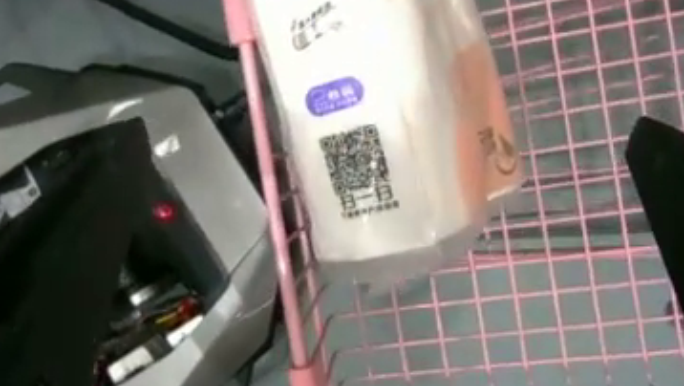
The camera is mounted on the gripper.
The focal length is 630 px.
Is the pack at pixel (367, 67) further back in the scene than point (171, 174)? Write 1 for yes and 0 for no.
0
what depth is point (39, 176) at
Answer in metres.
0.833 m.
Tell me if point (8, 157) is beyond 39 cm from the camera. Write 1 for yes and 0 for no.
1
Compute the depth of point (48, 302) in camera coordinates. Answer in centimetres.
8.5 cm.
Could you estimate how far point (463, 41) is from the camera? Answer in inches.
11.7 in.
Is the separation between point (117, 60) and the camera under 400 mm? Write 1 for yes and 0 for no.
0
